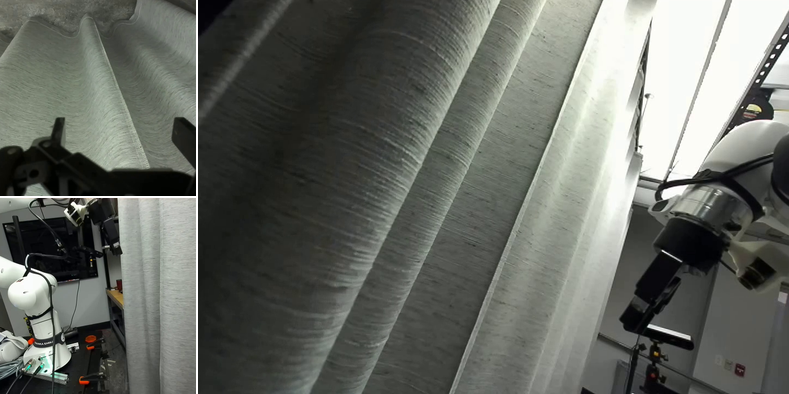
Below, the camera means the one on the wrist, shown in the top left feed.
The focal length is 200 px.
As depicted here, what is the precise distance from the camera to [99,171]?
0.089m

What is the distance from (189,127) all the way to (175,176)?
2.32 inches

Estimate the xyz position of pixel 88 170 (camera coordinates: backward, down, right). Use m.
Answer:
(-0.088, 0.032, -0.004)

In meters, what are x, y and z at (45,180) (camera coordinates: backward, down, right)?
(-0.114, 0.048, -0.031)

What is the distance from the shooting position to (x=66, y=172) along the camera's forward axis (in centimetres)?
9.0

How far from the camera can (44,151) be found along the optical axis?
10.7 centimetres

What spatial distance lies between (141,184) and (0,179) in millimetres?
62

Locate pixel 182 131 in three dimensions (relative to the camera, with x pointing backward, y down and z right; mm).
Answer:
(-151, 25, 61)

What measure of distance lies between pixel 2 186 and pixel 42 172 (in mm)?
34

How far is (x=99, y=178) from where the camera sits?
8.3 cm

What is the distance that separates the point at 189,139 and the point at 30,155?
4.12 inches

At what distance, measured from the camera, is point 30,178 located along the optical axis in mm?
110

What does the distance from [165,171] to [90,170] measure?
0.120 ft

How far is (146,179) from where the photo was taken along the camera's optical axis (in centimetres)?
9.2

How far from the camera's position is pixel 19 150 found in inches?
4.08

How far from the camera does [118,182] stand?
0.079 metres

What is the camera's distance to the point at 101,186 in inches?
3.04
